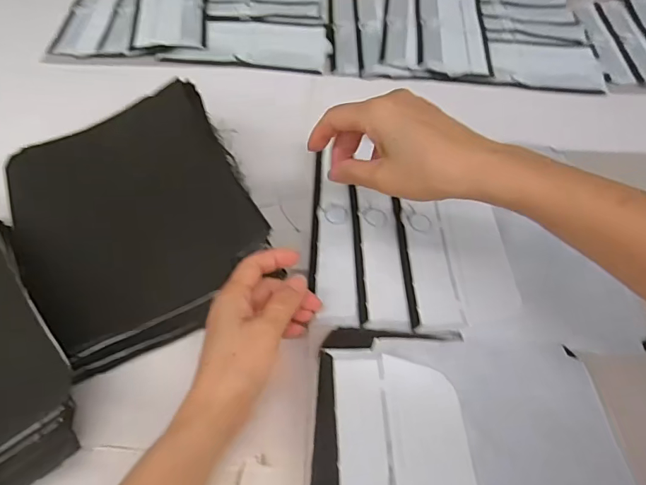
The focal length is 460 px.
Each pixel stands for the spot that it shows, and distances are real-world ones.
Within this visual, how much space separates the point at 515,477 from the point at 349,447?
110 mm

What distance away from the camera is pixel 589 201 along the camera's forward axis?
0.274 metres

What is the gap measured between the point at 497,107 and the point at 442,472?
458 millimetres

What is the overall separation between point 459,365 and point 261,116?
373 mm

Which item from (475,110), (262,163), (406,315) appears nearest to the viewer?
(406,315)

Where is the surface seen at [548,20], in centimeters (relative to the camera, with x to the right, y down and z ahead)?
(34.4, -33.9, 70.9)

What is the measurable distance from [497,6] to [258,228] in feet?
1.962

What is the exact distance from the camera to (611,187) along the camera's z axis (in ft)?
0.898

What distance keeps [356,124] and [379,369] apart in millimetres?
183

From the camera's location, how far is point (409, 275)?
15.84 inches

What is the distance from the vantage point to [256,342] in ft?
1.015

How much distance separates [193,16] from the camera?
25.86 inches

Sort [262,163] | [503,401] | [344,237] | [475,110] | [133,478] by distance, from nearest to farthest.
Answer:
[133,478] < [503,401] < [344,237] < [262,163] < [475,110]

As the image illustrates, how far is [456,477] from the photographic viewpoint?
0.990ft

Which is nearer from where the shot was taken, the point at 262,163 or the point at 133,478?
the point at 133,478

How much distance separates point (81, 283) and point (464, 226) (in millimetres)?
350

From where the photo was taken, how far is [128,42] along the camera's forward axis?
62.3cm

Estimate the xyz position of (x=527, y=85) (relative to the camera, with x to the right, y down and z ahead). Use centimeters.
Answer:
(27.7, -21.2, 62.6)

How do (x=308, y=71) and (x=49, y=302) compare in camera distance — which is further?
(x=308, y=71)

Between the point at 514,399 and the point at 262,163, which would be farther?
the point at 262,163

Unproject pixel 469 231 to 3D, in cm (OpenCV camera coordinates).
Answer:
(13.9, -1.0, 43.7)

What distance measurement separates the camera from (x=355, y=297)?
38.6cm

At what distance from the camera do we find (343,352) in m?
0.353
